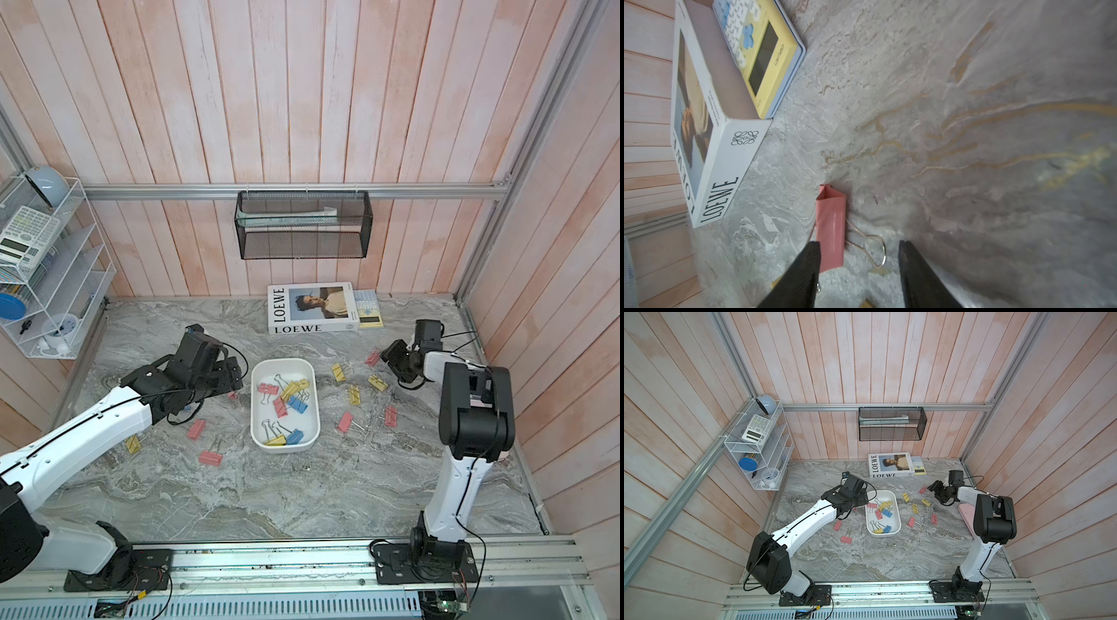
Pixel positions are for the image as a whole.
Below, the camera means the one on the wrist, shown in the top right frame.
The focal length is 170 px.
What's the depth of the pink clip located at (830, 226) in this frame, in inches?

Looks like 4.6 inches.

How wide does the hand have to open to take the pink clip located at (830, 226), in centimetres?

About 2.2 centimetres, judging by the image.

